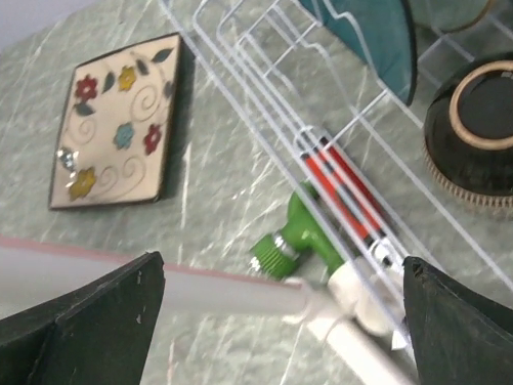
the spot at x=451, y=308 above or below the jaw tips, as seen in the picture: below
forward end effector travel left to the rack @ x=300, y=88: 29.2 centimeters
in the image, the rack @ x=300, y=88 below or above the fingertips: above
